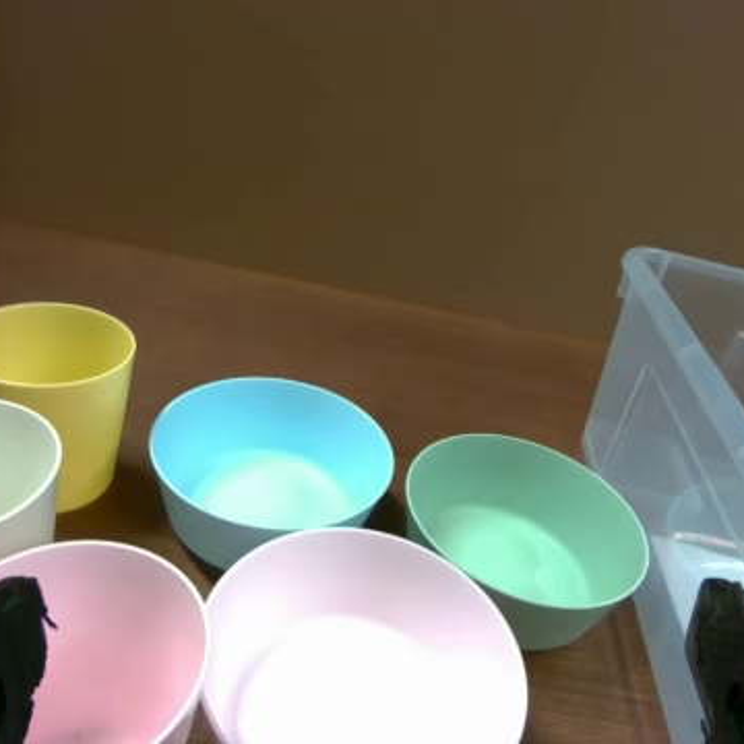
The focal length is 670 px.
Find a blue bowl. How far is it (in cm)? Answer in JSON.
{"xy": [271, 453], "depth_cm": 38.8}
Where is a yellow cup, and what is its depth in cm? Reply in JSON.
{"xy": [42, 352], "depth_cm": 33.4}
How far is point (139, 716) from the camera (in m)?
0.23
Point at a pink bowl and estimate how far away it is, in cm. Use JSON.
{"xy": [129, 641], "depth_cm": 21.9}
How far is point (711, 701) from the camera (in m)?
0.09
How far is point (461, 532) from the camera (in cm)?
36.7
